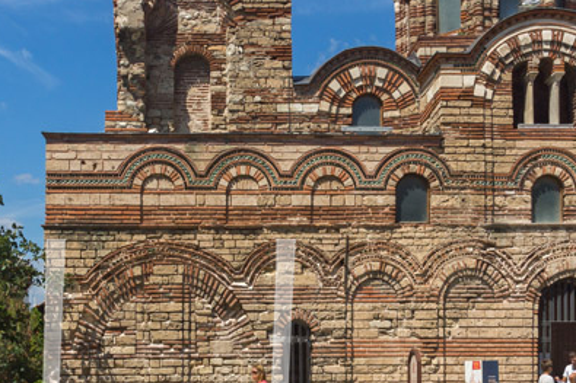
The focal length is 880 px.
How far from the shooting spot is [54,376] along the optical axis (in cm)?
1432

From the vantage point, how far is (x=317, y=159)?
601 inches

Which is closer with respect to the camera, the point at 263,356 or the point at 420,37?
the point at 263,356

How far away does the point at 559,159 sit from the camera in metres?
15.6

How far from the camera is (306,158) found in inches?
601

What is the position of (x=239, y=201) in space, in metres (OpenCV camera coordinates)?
(-0.82, 0.18, 15.08)

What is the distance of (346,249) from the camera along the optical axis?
49.2 ft

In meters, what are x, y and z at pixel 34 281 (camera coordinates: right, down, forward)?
(-4.69, 1.68, 16.35)

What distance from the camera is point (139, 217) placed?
1490cm

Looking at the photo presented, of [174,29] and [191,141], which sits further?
[174,29]

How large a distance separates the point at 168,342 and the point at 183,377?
627mm

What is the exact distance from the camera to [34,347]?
19.4 meters

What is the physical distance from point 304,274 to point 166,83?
6.60 m

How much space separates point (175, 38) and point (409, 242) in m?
7.58

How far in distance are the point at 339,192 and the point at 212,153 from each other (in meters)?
2.28

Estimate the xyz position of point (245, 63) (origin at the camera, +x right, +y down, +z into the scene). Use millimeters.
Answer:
(-840, -2552, 17686)

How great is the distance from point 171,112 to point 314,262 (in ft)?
20.0

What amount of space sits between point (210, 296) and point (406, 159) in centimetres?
411

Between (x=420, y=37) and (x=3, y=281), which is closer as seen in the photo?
(x=3, y=281)

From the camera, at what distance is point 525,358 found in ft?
49.0

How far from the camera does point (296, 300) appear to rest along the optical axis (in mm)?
14890
